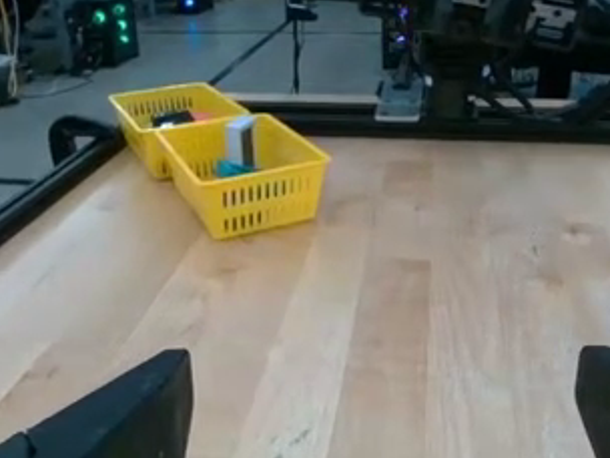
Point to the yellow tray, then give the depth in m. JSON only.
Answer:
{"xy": [257, 191], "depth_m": 0.516}

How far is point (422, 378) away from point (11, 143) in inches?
142.93

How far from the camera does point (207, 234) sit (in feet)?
1.78

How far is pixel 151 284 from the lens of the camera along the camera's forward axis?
0.47 meters

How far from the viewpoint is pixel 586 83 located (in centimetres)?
96.2

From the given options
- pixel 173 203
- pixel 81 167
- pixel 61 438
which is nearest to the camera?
pixel 61 438

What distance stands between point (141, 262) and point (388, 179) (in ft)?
0.83

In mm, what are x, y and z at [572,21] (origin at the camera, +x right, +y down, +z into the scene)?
(218, -169, 529)

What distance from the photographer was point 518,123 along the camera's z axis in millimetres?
714

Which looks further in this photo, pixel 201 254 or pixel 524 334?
pixel 201 254

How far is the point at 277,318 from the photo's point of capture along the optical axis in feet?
1.41

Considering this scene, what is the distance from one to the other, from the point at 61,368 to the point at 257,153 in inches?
11.97

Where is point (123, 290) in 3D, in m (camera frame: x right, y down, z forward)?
(-0.130, 0.045, 0.469)

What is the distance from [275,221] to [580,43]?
0.62 meters

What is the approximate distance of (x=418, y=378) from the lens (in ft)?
1.21

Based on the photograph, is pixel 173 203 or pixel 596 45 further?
pixel 596 45

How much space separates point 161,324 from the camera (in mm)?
428

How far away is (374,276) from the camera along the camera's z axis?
1.548 ft
